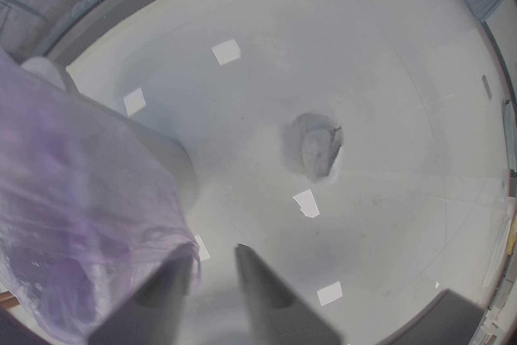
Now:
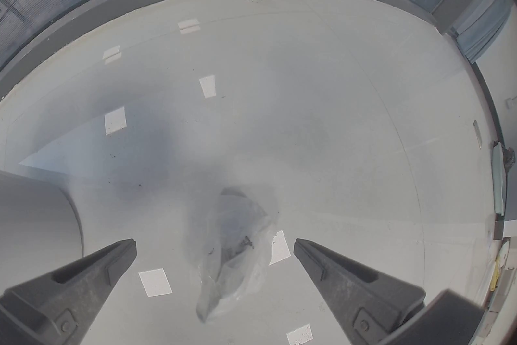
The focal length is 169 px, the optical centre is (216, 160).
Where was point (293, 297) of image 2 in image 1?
[356, 192]
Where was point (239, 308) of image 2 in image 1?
[323, 203]
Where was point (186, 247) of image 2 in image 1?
[284, 159]
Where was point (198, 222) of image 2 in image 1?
[290, 141]
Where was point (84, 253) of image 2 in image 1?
[195, 185]
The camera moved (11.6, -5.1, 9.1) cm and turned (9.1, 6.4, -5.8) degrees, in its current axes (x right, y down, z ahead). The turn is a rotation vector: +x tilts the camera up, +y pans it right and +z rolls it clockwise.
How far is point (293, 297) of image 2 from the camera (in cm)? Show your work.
Same point in image 1: (356, 192)
Lens distortion: too large to triangulate
Depth ≈ 16.5 cm
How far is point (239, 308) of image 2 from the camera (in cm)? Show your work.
Same point in image 1: (323, 203)
Lens distortion: too large to triangulate
Depth ≈ 16.6 cm
